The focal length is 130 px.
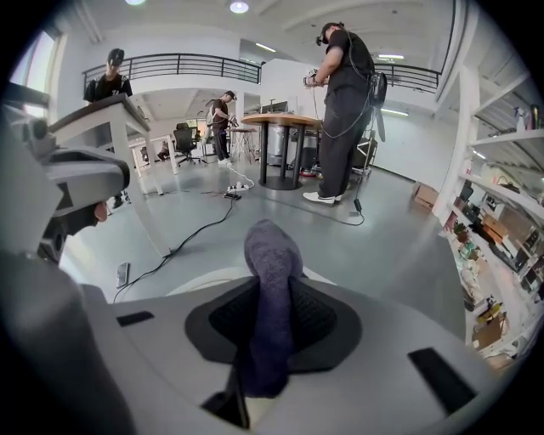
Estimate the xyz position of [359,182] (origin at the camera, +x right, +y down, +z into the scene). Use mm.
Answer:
(1475, -531, 1925)

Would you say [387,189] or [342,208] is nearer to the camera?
[342,208]

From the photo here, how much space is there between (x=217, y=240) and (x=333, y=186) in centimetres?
99.4

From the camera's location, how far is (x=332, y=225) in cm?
89.3

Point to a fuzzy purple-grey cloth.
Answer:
(272, 255)

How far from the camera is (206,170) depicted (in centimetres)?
217.2

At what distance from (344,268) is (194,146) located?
3883 mm

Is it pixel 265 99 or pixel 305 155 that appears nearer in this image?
pixel 305 155

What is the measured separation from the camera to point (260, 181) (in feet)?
5.157

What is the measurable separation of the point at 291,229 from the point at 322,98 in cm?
367.0

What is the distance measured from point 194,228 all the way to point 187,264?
0.299 metres

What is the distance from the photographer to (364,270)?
558 mm

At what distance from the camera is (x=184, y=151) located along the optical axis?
2.709 meters

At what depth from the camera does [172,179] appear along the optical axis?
1724 millimetres

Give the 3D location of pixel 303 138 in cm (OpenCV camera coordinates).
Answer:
(31.6, -79.7, 122.4)

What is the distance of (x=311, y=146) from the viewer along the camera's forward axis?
1755 mm

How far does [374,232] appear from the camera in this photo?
2.706ft

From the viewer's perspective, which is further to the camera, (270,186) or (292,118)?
(270,186)
